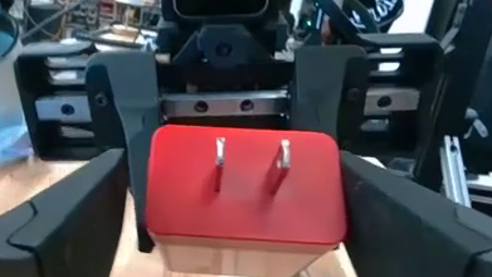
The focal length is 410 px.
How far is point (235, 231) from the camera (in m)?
0.090
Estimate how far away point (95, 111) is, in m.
0.166
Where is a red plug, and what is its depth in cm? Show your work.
Position in the image: (247, 215)
Opposite edges: (146, 197), (343, 207)
Size in the image = sqrt((343 - 146)^2 + (207 - 197)^2) = 197 px
Actual size: about 4.5 cm
Depth = focal length * actual size / size in the image = 410 * 4.5 / 197 = 9.4 cm
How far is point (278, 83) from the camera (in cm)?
17.9
